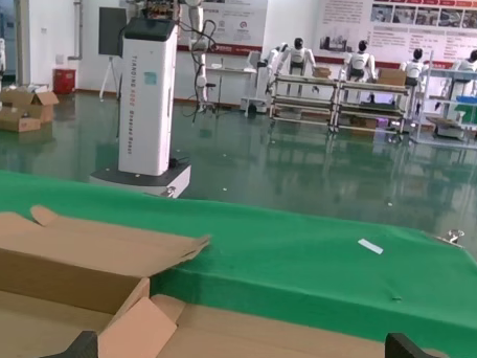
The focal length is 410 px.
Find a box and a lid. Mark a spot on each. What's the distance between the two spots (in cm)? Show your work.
Box: pixel (390, 77), depth ≈ 569.1 cm
Lid: pixel (86, 243), depth ≈ 58.5 cm
Gap across the image ≈ 304.1 cm
Depth gap = 569.1 - 58.5 = 510.6 cm
Straight-line distance = √(gap across the image² + depth gap²) = √(304.1² + 510.6²) = 594.3 cm
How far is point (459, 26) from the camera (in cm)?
587.8
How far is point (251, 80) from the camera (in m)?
6.479
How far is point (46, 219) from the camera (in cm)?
68.5
